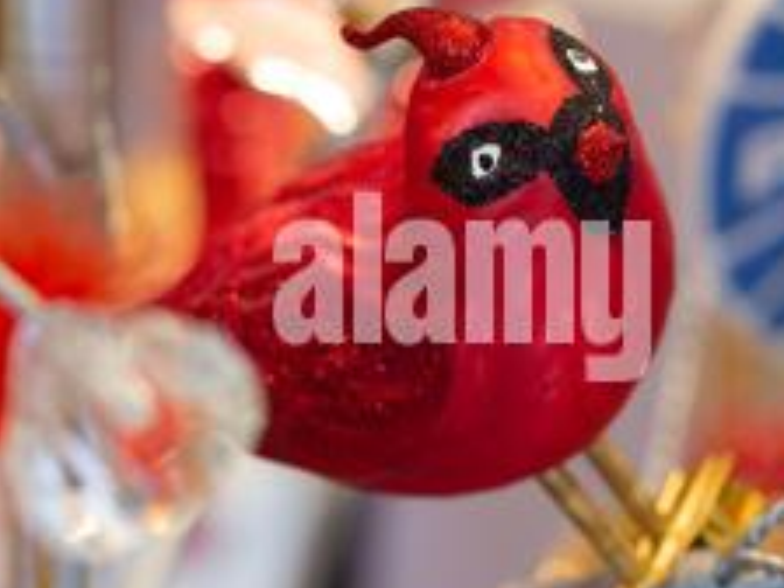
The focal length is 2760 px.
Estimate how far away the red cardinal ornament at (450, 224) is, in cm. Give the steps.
Opposite edges: (167, 292), (674, 289)
Actual size ≈ 8.4 cm
Apparent size = √((674 − 167)² + (292 − 289)²) = 507 px
Distance from the camera = focal length × actual size / apparent size = 2760 × 8.4 / 507 = 45.7 cm
